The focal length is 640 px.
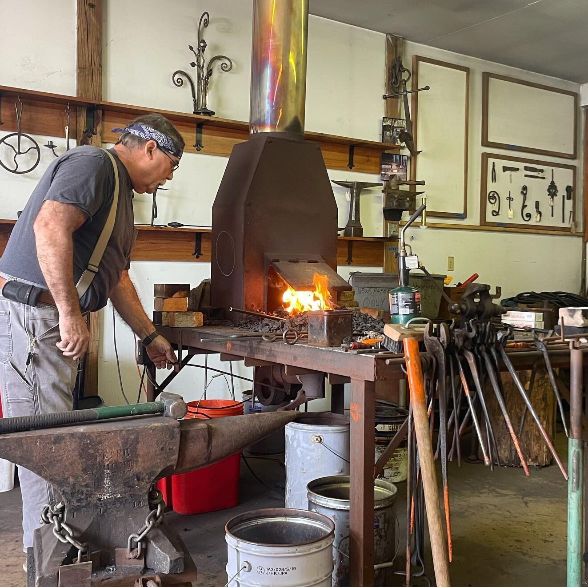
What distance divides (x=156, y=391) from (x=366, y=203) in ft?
8.70

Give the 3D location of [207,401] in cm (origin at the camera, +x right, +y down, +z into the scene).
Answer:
(-44, 55, 327)

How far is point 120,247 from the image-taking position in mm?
2265

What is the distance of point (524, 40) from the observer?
5308 mm

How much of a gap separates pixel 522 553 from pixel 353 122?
3.46 metres

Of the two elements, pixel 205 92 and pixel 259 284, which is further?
pixel 205 92

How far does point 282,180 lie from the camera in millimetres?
3126

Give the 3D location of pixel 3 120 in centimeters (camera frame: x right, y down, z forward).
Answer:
(-170, -101, 374)

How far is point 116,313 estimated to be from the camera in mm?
4163

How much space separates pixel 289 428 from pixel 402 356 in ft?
2.66

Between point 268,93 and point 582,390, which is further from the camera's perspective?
point 268,93

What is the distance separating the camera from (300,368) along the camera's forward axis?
2.19 metres

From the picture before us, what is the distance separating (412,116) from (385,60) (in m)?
0.51

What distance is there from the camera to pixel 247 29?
452 cm

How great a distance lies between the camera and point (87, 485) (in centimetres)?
137

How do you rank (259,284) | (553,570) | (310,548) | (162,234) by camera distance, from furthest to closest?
1. (162,234)
2. (259,284)
3. (553,570)
4. (310,548)

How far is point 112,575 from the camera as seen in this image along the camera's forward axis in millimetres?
1324

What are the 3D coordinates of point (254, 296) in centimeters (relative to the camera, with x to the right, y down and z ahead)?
(-18, 1, 298)

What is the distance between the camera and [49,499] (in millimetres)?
1984

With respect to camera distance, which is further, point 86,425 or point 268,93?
point 268,93

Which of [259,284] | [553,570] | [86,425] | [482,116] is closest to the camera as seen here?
[86,425]

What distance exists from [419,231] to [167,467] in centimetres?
427

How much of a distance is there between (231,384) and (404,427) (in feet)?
9.08
